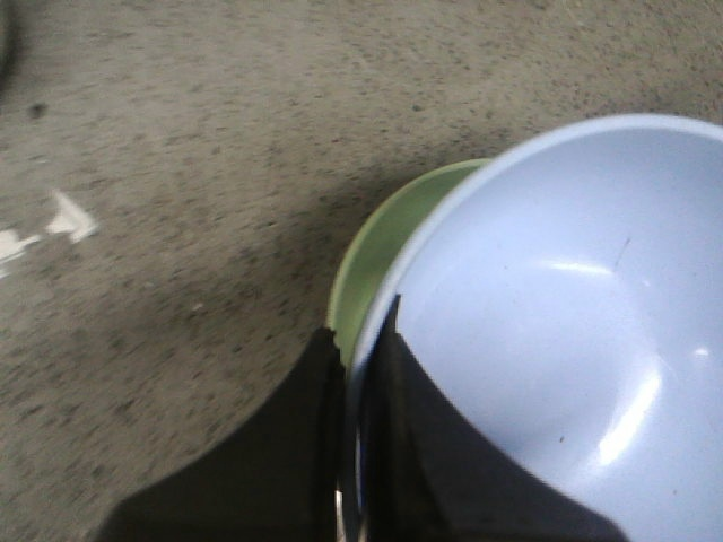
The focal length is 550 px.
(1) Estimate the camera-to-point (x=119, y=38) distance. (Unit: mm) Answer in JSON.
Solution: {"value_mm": 257}
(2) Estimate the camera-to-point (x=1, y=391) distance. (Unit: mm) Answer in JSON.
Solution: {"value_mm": 214}
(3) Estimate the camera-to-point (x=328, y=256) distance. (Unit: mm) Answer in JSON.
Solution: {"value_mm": 252}
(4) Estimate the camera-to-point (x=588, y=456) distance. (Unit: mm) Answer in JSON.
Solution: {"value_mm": 172}
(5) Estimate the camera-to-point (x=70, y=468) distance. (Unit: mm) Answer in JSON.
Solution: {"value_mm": 212}
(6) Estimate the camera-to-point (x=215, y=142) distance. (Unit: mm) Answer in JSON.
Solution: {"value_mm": 254}
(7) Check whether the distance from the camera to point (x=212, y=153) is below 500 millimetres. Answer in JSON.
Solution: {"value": true}
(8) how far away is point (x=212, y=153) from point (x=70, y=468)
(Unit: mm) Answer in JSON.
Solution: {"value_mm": 140}
